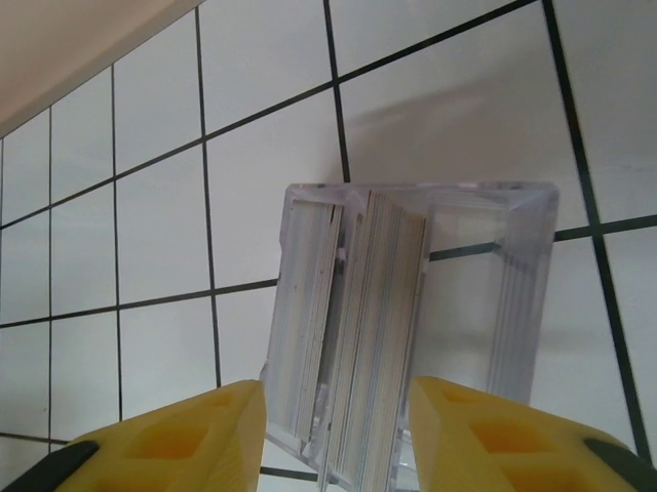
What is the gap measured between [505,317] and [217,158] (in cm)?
18.9

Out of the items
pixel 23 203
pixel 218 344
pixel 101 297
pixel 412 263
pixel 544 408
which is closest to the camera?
pixel 412 263

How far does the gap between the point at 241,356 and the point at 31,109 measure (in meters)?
0.356

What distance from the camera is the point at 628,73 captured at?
147 mm

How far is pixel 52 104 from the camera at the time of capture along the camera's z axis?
0.374 metres

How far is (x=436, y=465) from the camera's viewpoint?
0.237 ft

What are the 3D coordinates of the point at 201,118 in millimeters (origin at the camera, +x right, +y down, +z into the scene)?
(-83, -87, 266)

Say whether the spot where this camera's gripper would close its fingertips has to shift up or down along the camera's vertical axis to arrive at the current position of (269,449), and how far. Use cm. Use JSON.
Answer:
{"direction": "down", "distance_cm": 7.3}

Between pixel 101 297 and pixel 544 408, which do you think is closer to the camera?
pixel 544 408

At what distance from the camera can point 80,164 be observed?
1.116ft

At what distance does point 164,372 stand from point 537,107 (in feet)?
0.845

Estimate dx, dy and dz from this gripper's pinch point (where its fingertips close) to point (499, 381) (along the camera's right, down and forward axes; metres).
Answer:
(0.066, 0.018, 0.068)

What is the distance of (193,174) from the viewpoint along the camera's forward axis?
265 millimetres

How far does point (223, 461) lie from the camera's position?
0.203ft

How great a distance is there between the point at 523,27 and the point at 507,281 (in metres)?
0.106

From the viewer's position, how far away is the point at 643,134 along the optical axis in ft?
0.471

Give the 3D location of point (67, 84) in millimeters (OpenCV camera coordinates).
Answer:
(-236, -150, 363)

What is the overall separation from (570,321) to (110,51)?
0.375 metres

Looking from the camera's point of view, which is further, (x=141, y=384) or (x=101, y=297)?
(x=101, y=297)

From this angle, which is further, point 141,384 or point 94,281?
point 94,281

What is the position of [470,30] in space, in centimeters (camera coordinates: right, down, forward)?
(6.3, -9.8, 17.8)

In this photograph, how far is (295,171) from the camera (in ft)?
0.729

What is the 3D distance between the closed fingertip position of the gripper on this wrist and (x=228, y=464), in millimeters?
33

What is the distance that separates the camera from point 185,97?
0.276 metres

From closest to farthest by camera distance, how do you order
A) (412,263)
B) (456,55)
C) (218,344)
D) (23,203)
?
(412,263)
(456,55)
(218,344)
(23,203)

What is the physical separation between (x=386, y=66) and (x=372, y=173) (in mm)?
54

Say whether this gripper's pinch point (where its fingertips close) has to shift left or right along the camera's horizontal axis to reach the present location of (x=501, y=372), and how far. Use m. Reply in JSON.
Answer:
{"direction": "right", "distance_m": 0.067}
